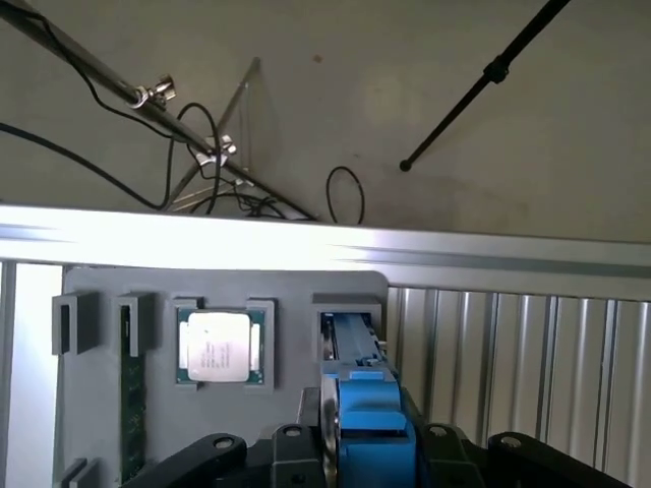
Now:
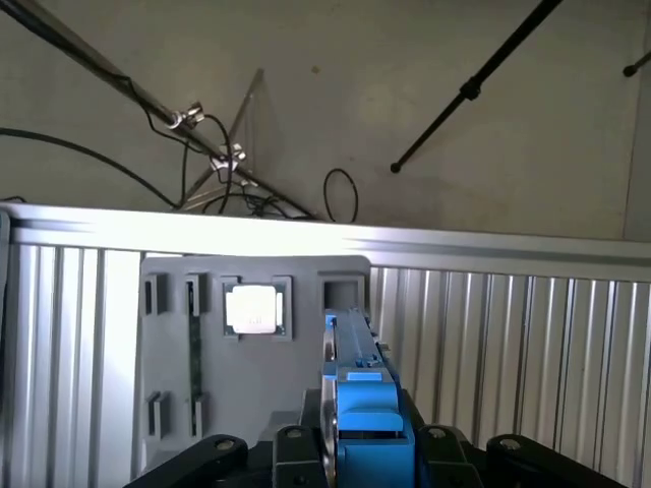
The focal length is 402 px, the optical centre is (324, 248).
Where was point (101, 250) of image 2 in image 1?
[8, 263]
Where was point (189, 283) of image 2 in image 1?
[124, 307]
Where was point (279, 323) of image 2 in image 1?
[254, 368]
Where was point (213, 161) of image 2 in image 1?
[197, 154]
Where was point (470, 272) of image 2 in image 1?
[527, 293]
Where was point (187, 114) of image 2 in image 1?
[155, 91]
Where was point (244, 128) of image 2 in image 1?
[239, 121]
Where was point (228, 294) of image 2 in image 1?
[182, 324]
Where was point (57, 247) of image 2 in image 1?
out of view
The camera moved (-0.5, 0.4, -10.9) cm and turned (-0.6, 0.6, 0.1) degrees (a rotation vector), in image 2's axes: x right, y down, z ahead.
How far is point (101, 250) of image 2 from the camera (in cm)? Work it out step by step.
Same point in image 1: (8, 263)
Lens distortion: small
With the camera's turn undone = (8, 263) rotated by (0.6, -0.6, -0.1) degrees = (1, 259)
Parallax in x = 1 - 101 = -100 px
Pixels from centre = 1 - 324 = -323 px
Depth = (focal length * move right - pixels from centre * move ahead) / parallax = (402 * (-0.5) - (-323) * (-10.9)) / (-100) = (-201 - 3520.7) / (-100) = -3721.7 / (-100) = 37.2 cm
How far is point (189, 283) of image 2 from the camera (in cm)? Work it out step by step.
Same point in image 1: (124, 307)
Lens distortion: small
With the camera's turn undone = (124, 307) rotated by (0.6, -0.6, -0.1) degrees = (119, 303)
Parallax in x = 119 - 189 = -70 px
Pixels from centre = 119 - 324 = -205 px
Depth = (focal length * move right - pixels from centre * move ahead) / parallax = (402 * (-0.5) - (-205) * (-10.9)) / (-70) = (-201 - 2234.5) / (-70) = -2435.5 / (-70) = 34.8 cm
